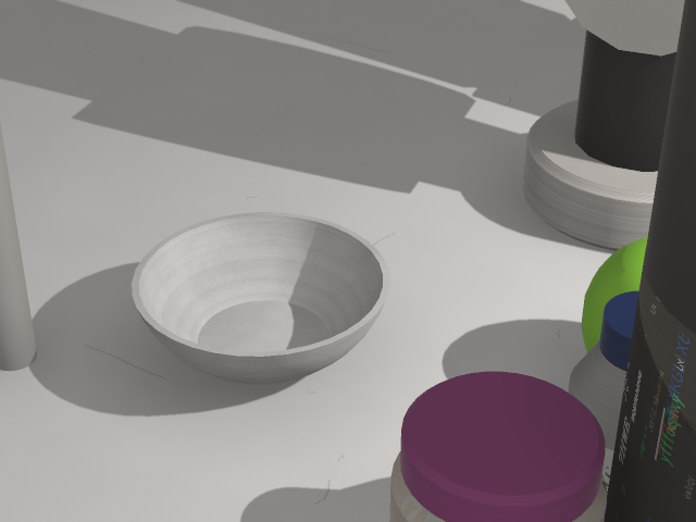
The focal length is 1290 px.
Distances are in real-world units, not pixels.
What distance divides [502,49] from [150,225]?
298 mm

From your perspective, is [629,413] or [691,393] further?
[629,413]

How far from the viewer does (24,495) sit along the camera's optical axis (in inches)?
19.24

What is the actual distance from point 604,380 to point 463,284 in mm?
191

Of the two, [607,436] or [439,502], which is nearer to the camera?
[439,502]

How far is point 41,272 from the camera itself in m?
0.617

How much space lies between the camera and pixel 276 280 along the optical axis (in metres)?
0.594

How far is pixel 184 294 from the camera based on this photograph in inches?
22.71

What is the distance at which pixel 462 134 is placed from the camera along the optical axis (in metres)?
0.738

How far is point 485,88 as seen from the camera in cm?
78.9

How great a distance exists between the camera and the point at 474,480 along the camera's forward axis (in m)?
0.341

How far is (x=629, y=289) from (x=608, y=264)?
21 millimetres

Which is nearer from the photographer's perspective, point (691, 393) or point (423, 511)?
point (691, 393)

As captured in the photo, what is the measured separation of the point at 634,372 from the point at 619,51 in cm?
29.0

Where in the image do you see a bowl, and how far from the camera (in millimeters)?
(261,295), 592 millimeters

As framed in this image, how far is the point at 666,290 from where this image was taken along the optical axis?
0.324 m

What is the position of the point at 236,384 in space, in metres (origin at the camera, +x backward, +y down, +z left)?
(-0.546, 0.052, 0.047)

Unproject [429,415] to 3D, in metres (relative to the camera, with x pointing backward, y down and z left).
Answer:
(-0.363, 0.044, -0.023)
